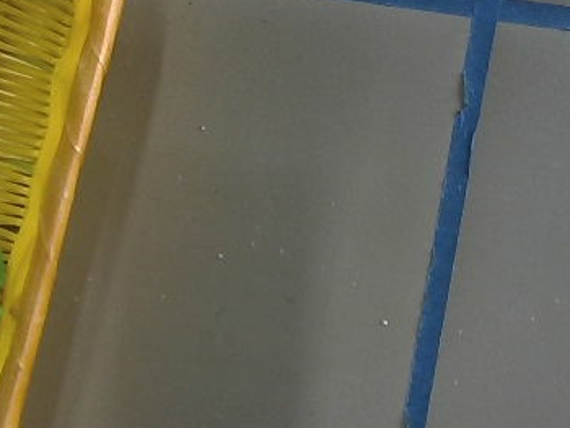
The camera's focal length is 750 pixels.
Operator: Tell me the distance from the viewpoint to pixel (481, 39). Use a full sentence.
Robot: The distance between the lens and pixel (481, 39) is 313 mm.
Operator: Depth reading at pixel (149, 116)? Use a full sentence.
Robot: The scene depth at pixel (149, 116) is 333 mm.
Operator: How far does the camera sit from pixel (4, 280)? Use a full sentence.
Robot: The depth of pixel (4, 280) is 337 mm.
Operator: How far apart, point to point, are pixel (4, 280) and pixel (149, 116)? Use a full sentence.
Robot: The 3D distance between pixel (4, 280) and pixel (149, 116) comes to 96 mm.
Operator: distance camera pixel (263, 379)
Use a full sentence.
Robot: Pixel (263, 379) sits 344 mm from the camera.
Operator: How much is the distance from pixel (349, 147) to pixel (263, 379)? Use a full sentence.
Robot: The distance of pixel (349, 147) from pixel (263, 379) is about 111 mm.
